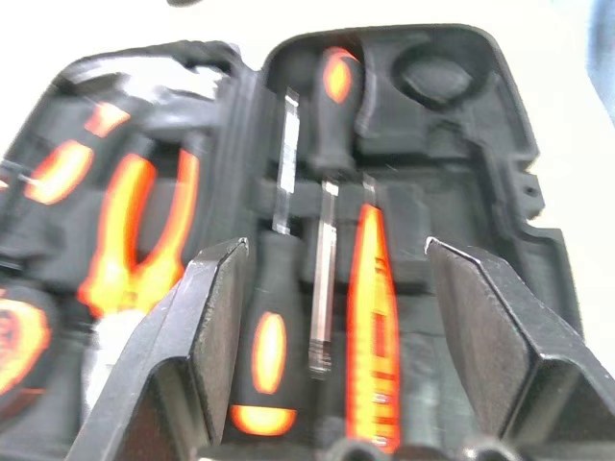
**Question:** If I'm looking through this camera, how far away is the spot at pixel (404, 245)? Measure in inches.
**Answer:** Depth: 6.6 in.

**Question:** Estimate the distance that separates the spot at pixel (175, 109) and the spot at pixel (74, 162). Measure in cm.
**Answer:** About 6.3 cm.

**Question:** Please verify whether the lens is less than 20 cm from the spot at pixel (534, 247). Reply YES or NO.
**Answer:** YES

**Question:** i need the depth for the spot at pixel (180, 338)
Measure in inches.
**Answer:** Maybe 2.5 in.

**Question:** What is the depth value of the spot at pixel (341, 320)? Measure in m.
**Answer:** Approximately 0.162 m.

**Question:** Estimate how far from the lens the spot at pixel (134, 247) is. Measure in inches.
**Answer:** The depth is 7.2 in.

